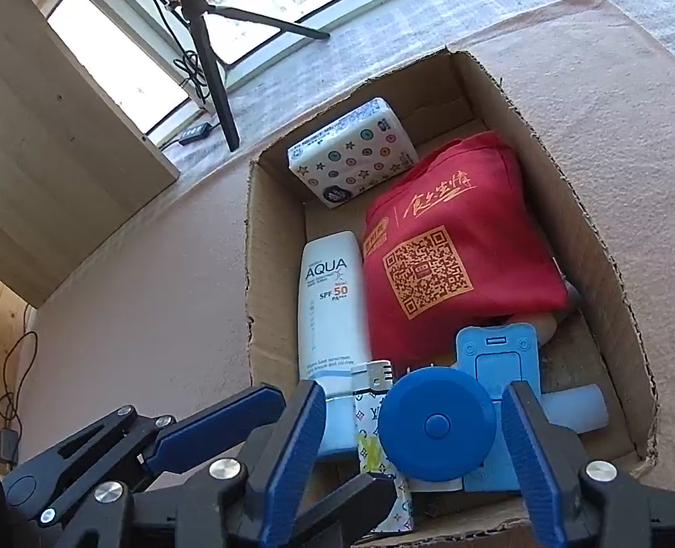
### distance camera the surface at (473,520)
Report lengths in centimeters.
Close to 14.5 centimeters.

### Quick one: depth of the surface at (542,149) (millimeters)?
The camera is 165 millimeters from the surface at (542,149).

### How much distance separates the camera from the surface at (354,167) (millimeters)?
Maybe 269 millimeters.

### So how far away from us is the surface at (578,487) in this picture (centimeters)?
6.3 centimeters or so.

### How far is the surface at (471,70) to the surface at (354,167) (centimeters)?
It's about 10.0 centimeters.

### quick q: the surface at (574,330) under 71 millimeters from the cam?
No

